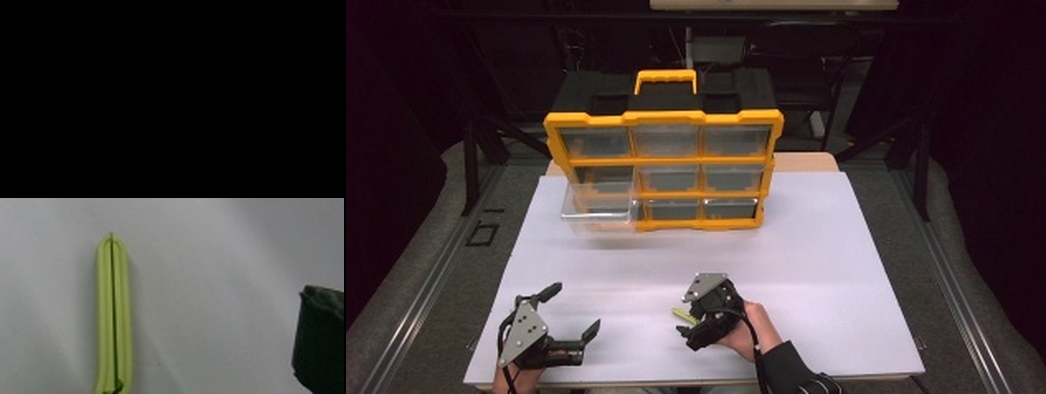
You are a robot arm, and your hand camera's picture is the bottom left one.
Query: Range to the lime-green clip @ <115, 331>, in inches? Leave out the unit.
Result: 5.4
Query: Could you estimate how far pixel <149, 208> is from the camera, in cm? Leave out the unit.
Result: 16.3
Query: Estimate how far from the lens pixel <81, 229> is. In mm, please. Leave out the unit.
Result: 153
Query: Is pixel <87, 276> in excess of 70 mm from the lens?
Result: yep
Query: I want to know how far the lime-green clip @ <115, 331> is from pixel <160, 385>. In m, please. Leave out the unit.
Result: 0.024
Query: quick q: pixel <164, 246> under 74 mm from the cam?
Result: nope
